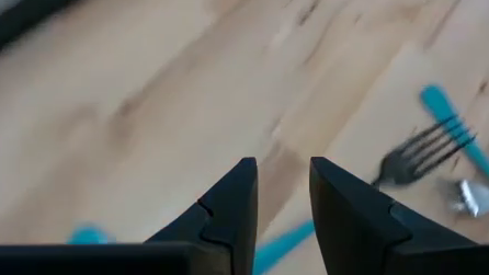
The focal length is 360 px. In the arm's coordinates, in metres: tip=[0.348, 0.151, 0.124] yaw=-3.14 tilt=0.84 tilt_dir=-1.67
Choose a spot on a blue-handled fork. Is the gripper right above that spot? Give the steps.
Blue-handled fork: pixel (280, 247)
Spot straight below the gripper: (244, 238)
Offset right in the picture: about 0.022 m
Offset up in the picture: about -0.005 m
Picture right, in the arm's axes = (cos(yaw), sin(yaw)) = (cos(-3.14), sin(-3.14)) = (-1.000, -0.002)
Picture up, in the arm's axes = (-sin(yaw), cos(yaw)) = (0.002, -1.000)
Move = offset right * picture right + offset up * picture up = 0.022 * (-1.000, -0.002) + (-0.005) * (0.002, -1.000) = (-0.022, 0.005) m
Target = tip + move = (0.348, 0.151) + (-0.022, 0.005) = (0.326, 0.156) m
Distance to move = sqrt((-0.022)^2 + 0.005^2) = 0.023 m
Lined up (within 0.02 m)? 0.023 >= 0.02, so no
